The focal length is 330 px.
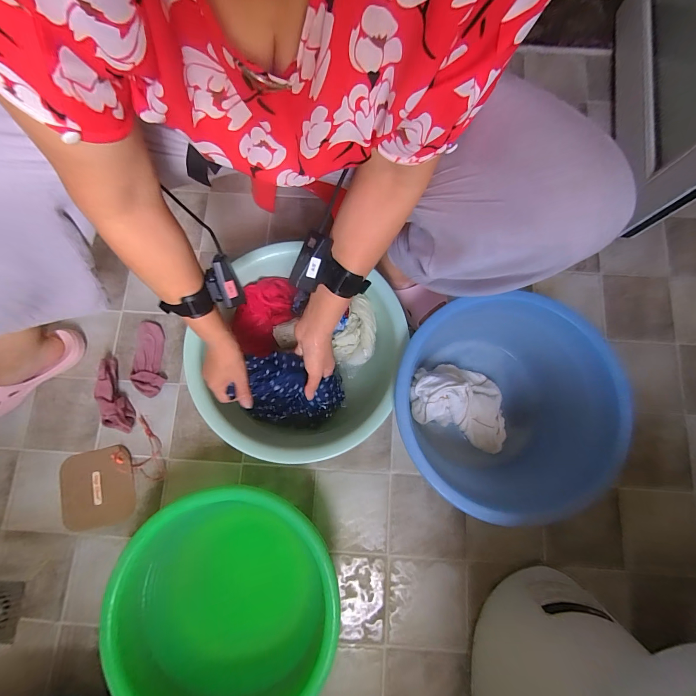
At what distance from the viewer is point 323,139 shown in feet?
0.906

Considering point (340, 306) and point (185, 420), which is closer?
point (340, 306)

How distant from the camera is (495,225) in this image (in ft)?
1.015

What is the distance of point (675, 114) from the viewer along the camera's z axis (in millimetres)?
644

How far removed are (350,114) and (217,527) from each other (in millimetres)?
716

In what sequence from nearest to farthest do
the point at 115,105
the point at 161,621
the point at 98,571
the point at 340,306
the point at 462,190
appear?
the point at 115,105, the point at 462,190, the point at 340,306, the point at 161,621, the point at 98,571

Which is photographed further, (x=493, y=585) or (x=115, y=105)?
(x=493, y=585)

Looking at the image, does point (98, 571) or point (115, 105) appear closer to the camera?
point (115, 105)

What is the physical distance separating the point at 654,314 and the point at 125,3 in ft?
3.203

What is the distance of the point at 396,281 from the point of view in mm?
636

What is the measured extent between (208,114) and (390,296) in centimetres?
38.7

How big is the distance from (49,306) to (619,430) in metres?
0.961

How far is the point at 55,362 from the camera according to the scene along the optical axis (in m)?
0.659

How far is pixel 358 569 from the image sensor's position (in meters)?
0.631

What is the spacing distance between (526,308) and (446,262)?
0.287 metres

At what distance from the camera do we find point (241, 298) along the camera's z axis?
46.6cm

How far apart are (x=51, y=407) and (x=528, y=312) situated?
3.168 ft

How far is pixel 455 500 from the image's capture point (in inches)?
19.67

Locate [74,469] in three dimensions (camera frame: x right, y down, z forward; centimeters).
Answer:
(-55.1, 24.4, 65.5)

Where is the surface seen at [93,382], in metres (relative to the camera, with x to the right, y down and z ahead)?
(-0.537, 0.072, 0.686)

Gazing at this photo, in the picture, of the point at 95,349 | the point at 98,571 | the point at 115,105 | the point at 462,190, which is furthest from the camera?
the point at 95,349

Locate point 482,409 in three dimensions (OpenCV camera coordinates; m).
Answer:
(0.266, 0.121, 0.641)

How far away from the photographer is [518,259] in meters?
0.324
